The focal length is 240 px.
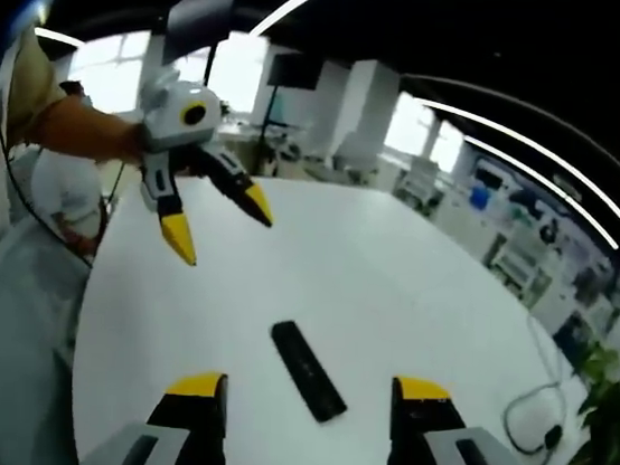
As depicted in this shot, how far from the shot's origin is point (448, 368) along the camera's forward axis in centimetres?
30.6

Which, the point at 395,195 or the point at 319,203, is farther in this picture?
the point at 395,195

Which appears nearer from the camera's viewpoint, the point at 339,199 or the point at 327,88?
the point at 339,199

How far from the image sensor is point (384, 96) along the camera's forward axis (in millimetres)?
3528

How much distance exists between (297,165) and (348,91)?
7.900 ft

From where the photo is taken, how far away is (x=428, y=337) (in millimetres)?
363

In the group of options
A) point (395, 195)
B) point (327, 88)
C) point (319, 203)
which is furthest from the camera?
point (327, 88)

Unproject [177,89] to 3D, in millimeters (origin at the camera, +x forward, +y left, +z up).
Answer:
(167, 121, 139)

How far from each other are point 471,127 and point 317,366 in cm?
581.1

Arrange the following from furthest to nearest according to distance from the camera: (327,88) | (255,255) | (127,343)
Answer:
(327,88), (255,255), (127,343)

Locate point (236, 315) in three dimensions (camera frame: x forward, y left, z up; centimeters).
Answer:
(31.0, 10.5, -11.7)

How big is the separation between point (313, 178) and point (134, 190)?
1820 mm

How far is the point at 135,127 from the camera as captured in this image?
0.197m

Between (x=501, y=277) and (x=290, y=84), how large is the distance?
2.791 meters

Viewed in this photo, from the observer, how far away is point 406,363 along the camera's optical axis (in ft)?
0.991

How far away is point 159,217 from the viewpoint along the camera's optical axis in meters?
0.180

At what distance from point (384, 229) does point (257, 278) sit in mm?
482

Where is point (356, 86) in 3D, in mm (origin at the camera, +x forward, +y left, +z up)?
(3523, -805, 2587)

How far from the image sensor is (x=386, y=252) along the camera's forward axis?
60.3 cm

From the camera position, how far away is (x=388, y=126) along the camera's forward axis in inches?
152.39

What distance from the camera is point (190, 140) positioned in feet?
0.688

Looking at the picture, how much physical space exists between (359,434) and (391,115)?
453.1 cm

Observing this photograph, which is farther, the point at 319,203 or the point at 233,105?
the point at 233,105
